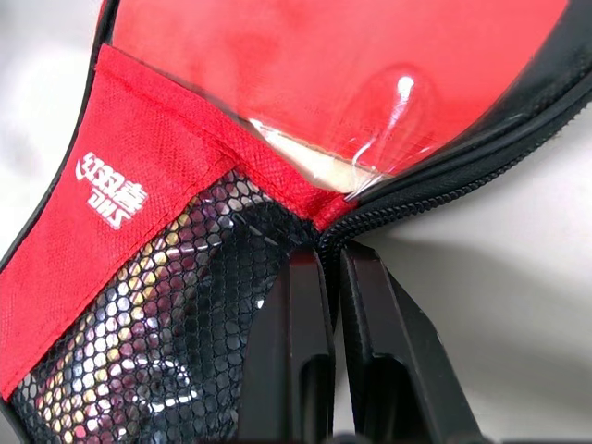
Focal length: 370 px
distance camera the table tennis paddle at (314, 55)
[cm]

~10.1 centimeters

How distant is the point at (256, 187) from the point at (564, 309), in cm?

~8.0 centimeters

Estimate how far from the lens the point at (369, 111) is. [cm]

~9.2 centimeters

